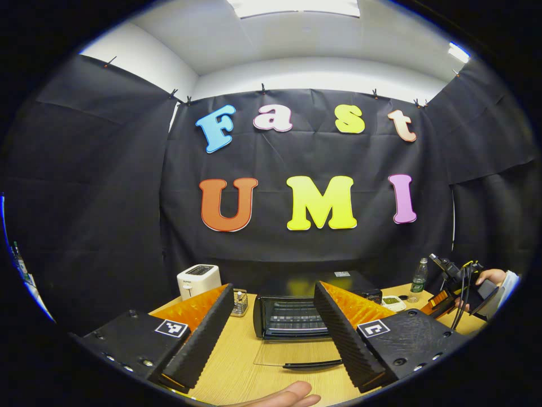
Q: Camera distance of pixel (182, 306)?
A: It's about 9.1 centimeters away.
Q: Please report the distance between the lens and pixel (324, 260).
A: That's 73.5 centimeters.
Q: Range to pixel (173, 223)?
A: About 83.0 centimeters from the camera.
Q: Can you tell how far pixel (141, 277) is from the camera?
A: It's 63.8 centimeters away.
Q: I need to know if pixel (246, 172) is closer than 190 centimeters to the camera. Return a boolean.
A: true
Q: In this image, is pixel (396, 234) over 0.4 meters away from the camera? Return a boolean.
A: true
